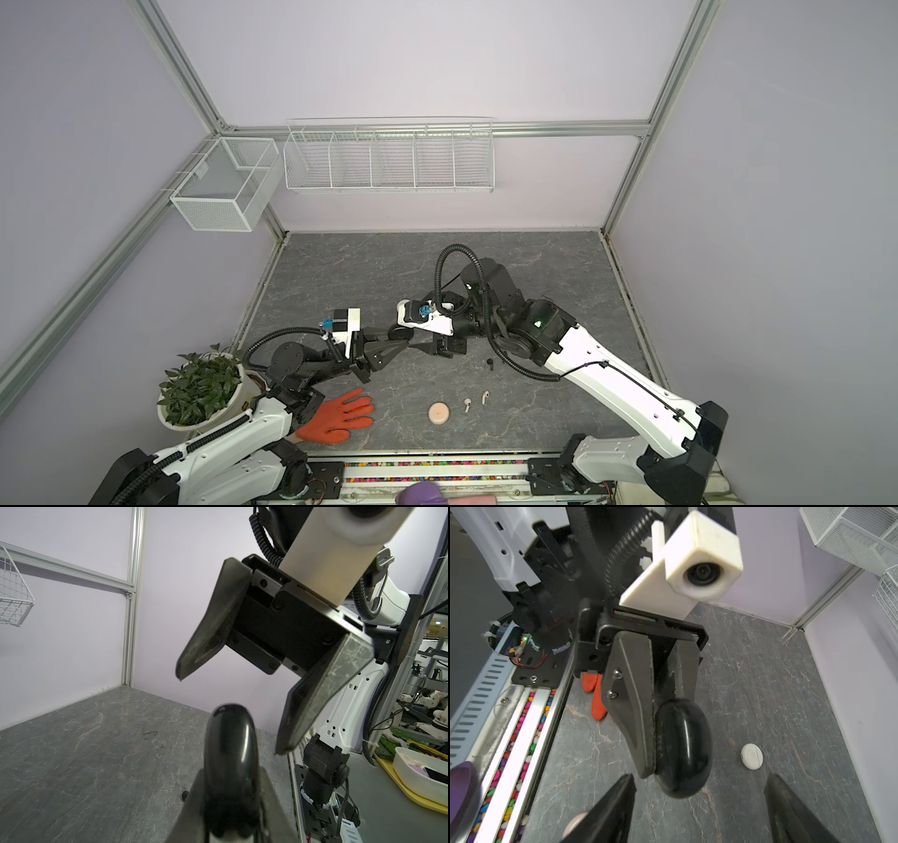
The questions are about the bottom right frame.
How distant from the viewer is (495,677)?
0.394 m

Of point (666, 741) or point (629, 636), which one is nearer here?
point (666, 741)

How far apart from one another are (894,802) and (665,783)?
646mm

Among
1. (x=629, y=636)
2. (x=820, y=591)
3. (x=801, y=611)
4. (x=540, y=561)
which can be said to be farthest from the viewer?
(x=801, y=611)

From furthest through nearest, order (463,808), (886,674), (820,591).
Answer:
(820,591), (886,674), (463,808)

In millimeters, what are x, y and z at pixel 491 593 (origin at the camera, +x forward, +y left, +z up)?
(469, 377, 160)

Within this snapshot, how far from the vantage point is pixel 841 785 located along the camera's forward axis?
446 millimetres

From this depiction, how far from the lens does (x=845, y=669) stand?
564 mm

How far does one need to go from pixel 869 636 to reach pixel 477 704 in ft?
2.984

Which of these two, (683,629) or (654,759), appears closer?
(654,759)

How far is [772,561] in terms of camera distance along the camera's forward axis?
57.4 cm

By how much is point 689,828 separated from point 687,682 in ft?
1.043

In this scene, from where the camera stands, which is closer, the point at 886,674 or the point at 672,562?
the point at 672,562

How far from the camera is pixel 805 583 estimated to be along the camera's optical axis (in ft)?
2.047

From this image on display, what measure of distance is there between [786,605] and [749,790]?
61.5 cm

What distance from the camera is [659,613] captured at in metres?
0.156

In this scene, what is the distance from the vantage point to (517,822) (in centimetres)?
31.3

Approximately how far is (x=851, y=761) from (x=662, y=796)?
51.1cm

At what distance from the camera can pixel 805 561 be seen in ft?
1.856

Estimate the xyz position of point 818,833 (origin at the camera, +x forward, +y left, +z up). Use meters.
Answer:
(0.057, -0.044, -0.046)

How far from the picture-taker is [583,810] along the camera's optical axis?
13.01 inches

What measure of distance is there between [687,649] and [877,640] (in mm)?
663

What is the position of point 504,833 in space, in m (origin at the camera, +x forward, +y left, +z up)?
(0.306, 0.224, -0.200)
